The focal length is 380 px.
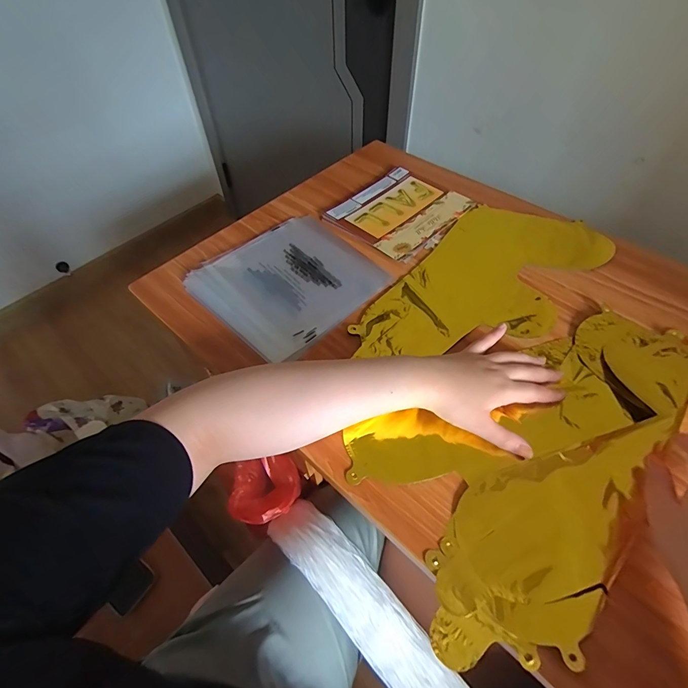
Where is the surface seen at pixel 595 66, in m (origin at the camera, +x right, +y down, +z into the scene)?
(0.553, -0.610, 0.842)

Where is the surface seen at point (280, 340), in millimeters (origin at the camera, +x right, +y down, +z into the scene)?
(-78, -5, 471)

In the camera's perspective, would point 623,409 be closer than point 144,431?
No

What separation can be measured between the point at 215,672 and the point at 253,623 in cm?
5.8

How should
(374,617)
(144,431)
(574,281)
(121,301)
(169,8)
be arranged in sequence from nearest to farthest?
(144,431) < (374,617) < (574,281) < (169,8) < (121,301)

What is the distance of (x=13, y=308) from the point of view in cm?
141.0

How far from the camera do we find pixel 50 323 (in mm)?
1422

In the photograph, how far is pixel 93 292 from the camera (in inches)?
58.19

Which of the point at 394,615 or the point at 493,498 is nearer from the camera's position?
the point at 493,498

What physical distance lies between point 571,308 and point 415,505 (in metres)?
0.33

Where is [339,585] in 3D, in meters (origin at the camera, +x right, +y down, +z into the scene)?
(-0.006, 0.316, 0.502)

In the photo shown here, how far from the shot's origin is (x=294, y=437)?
0.38 meters

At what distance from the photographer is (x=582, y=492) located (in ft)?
1.17

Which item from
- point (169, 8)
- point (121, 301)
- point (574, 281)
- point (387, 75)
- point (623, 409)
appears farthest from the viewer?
point (121, 301)

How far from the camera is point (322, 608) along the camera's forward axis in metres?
0.50

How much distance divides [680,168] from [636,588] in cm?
112.6

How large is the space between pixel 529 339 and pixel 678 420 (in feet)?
0.54

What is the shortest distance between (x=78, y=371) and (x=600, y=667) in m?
1.71

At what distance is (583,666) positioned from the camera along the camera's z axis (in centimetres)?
28.3

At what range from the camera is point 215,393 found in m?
0.37

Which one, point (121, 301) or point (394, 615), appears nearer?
point (394, 615)

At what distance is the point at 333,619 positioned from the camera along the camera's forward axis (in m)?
0.51

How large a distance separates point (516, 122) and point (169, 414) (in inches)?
38.87
